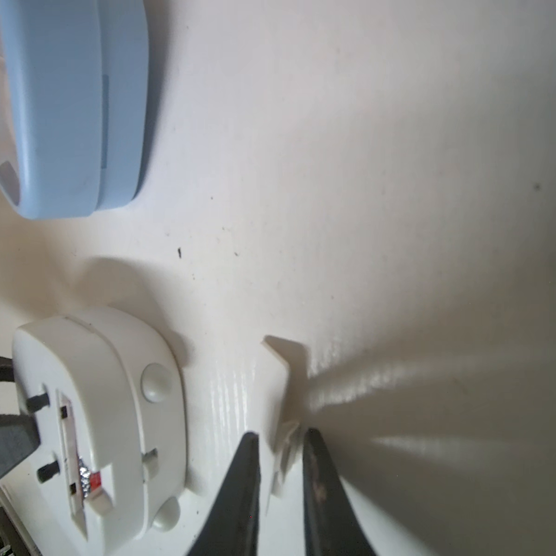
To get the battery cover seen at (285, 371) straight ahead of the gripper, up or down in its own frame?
up
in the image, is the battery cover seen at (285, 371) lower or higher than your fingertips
higher
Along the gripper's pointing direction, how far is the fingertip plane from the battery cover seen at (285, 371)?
about 1.0 cm
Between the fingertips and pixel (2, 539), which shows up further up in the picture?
the fingertips
